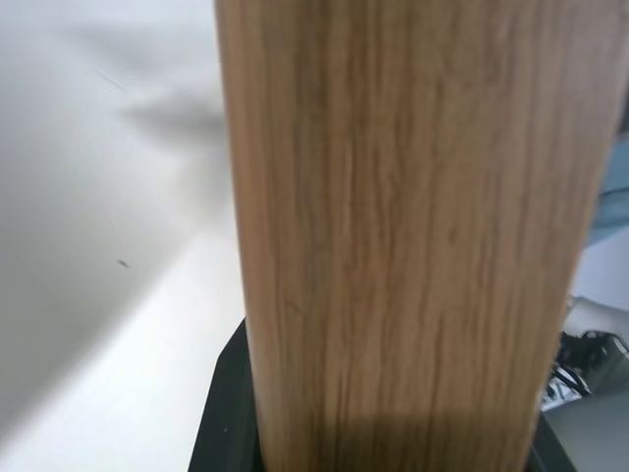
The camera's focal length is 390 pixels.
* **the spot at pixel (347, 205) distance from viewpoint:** 49 mm
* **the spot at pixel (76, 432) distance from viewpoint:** 188 mm
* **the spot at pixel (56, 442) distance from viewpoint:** 179 mm
